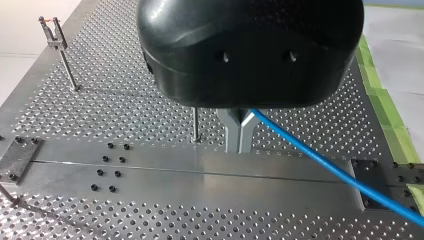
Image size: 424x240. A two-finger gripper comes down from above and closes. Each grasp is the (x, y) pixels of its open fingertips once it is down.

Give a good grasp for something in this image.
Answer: [[45, 42], [61, 23]]

